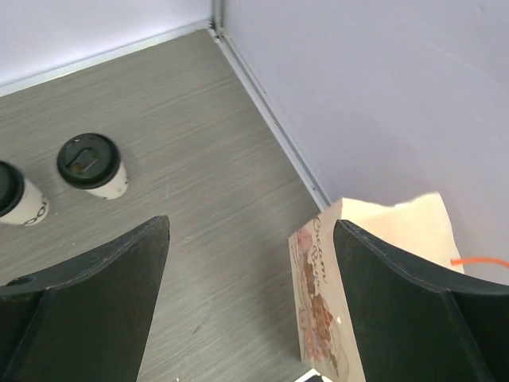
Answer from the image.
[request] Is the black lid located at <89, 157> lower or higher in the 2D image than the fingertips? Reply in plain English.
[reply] The black lid located at <89, 157> is higher in the 2D image.
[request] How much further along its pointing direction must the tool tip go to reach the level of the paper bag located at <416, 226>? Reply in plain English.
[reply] The gripper's remaining advance to be level with the paper bag is 4.0 inches.
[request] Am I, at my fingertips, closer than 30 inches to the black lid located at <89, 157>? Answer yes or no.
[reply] yes
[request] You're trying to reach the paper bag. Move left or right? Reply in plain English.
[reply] Relative to the gripper, the paper bag is on the right.
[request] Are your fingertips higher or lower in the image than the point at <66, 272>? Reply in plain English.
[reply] In the image, the fingertips appear higher than the point at <66, 272>.
